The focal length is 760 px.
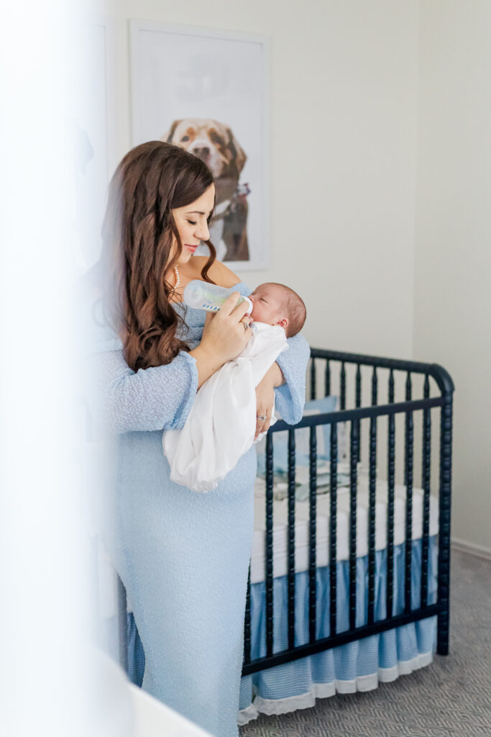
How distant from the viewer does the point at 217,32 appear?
2.63 m

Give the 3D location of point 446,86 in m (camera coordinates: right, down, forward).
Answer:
(0.79, -1.11, 3.00)

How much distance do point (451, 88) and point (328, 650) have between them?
2.16m

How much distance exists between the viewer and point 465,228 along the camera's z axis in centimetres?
296

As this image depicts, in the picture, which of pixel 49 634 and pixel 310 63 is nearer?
pixel 49 634

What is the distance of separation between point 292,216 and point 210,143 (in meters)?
0.43

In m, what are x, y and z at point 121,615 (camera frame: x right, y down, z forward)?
(-0.26, 0.52, 1.61)

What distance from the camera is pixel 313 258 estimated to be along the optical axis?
297 cm

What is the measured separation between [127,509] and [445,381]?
1.13 meters

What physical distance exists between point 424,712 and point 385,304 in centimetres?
170

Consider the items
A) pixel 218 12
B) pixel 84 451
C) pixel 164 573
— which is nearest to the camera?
pixel 84 451

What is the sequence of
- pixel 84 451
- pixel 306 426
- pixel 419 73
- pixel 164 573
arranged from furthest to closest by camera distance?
pixel 419 73, pixel 306 426, pixel 164 573, pixel 84 451

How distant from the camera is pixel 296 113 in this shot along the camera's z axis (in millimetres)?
2854

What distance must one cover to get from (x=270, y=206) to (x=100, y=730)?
269 cm

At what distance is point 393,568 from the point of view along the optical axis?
82.3 inches

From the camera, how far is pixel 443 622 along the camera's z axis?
2164mm

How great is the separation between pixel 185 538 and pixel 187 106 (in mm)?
1837

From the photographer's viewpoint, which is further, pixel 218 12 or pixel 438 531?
pixel 218 12

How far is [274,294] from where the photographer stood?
4.00 ft

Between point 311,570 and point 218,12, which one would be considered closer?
point 311,570

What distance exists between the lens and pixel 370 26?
9.78ft

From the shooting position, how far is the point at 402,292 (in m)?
3.22

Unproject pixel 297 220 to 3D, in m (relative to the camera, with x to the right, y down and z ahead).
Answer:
(0.20, -0.57, 2.92)
